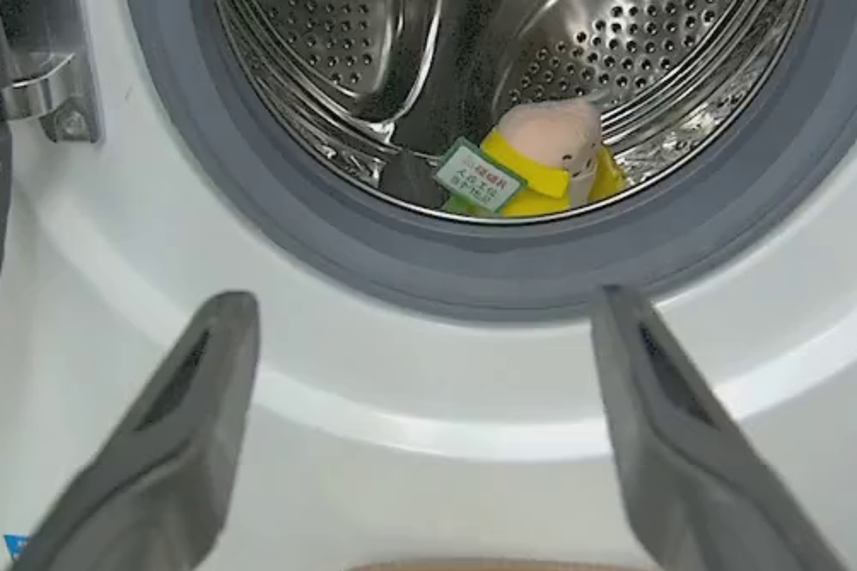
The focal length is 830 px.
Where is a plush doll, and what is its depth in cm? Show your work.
Location: (547, 170)
Endpoints: (447, 187), (601, 140)
Size in pixels = √((601 − 447)² + (187 − 140)²) = 161 px
Real size ≈ 10.3 cm
Depth = focal length × real size ÷ size in pixels = 830 × 10.3 ÷ 161 = 53.1 cm
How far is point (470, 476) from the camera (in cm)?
47.1
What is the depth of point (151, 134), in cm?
39.6
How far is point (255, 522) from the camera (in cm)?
49.7
